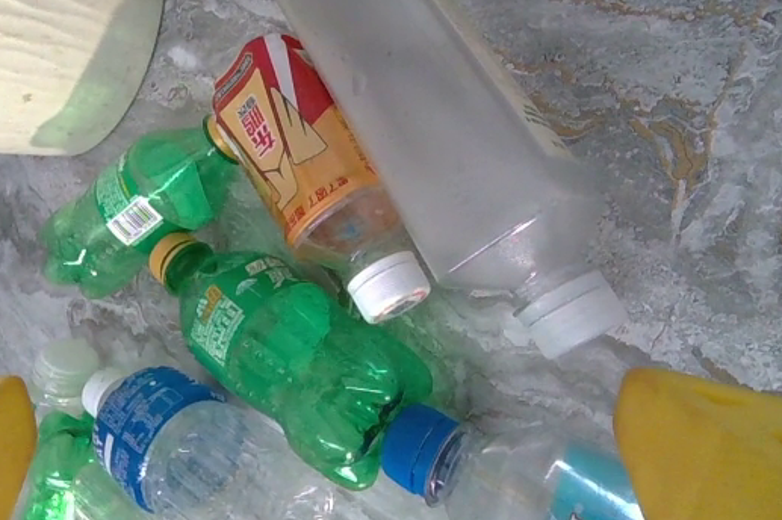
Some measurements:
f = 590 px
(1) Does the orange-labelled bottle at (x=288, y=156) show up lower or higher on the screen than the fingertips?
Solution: Higher
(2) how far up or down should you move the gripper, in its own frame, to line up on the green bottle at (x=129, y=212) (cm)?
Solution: Down 8.0 cm
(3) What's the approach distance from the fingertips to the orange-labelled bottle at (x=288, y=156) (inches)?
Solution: 6.1 in
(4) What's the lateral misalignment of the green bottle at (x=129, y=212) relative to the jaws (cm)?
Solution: Left 10.3 cm
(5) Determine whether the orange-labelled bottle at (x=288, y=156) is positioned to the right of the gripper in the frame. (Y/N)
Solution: N
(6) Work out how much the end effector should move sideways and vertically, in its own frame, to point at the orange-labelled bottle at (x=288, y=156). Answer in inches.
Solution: Left 0.5 in and down 0.9 in
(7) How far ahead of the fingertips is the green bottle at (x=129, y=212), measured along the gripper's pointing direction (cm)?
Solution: 21.1 cm
